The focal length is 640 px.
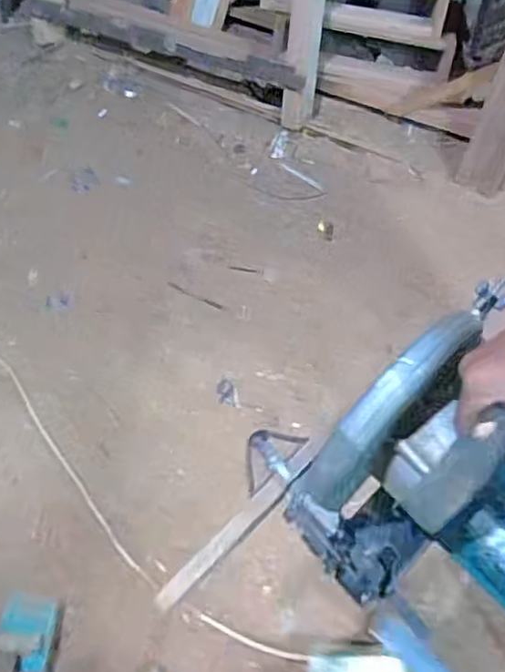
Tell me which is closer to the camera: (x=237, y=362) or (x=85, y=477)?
(x=85, y=477)

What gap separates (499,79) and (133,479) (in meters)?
1.285

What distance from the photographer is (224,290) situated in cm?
160.4

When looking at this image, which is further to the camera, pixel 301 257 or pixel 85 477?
pixel 301 257

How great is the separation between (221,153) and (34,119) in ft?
2.171

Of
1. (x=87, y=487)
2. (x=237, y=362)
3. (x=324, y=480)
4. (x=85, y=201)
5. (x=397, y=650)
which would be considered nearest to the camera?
(x=324, y=480)

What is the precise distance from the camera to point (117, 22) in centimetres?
181.6

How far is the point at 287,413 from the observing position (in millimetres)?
1455

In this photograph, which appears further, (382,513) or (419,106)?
(419,106)

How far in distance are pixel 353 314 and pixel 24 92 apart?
128.9cm

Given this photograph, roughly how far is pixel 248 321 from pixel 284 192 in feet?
1.244

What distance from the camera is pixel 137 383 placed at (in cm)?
149.0

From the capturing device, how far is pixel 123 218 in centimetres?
173.4

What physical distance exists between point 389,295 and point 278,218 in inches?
13.80

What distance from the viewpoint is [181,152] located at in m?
1.735

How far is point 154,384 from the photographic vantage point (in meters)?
1.497

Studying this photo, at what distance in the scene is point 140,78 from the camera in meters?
1.918

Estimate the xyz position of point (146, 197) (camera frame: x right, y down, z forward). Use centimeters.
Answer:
(-28.8, -39.0, 174.2)

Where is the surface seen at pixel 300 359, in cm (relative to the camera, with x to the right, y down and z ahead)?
(11.6, 3.9, 155.0)

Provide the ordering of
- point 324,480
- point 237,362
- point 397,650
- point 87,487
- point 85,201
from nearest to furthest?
point 324,480, point 397,650, point 87,487, point 237,362, point 85,201

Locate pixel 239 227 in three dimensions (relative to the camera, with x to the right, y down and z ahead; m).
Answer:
(-0.033, -0.295, 1.666)

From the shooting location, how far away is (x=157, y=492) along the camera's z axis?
4.617 feet

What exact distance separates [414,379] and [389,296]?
1.138 metres
